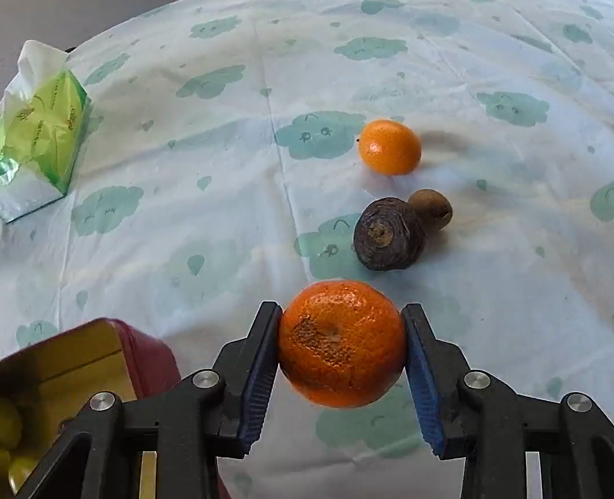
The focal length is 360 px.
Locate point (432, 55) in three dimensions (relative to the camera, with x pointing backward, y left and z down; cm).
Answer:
(-28.4, -11.6, -18.3)

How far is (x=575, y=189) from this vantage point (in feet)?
0.664

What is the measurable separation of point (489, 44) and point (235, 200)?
0.298 metres

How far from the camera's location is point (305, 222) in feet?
0.713

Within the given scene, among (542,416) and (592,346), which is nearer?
(542,416)

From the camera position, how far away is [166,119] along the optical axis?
11.09 inches

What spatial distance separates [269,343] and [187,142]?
217mm

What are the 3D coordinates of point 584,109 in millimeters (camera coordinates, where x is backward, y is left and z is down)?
(-234, -254, -125)

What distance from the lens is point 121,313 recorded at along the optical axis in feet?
0.665

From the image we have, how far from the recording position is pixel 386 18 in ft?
1.058

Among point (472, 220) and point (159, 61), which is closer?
point (472, 220)

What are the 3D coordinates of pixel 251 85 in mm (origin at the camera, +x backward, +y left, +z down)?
(-287, 52, -143)

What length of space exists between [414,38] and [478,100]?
0.109 metres

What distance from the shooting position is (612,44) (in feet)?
0.956

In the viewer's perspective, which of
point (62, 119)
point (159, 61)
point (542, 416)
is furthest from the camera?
point (159, 61)

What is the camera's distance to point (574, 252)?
182mm

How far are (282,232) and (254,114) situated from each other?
0.112m

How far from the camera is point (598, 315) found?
0.160 m

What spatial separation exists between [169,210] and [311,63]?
0.183m

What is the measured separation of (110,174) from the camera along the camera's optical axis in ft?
0.854

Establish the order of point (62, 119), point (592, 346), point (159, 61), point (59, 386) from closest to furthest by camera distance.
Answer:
point (592, 346) → point (59, 386) → point (62, 119) → point (159, 61)

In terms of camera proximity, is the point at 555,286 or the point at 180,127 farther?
the point at 180,127

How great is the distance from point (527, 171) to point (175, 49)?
1.246ft
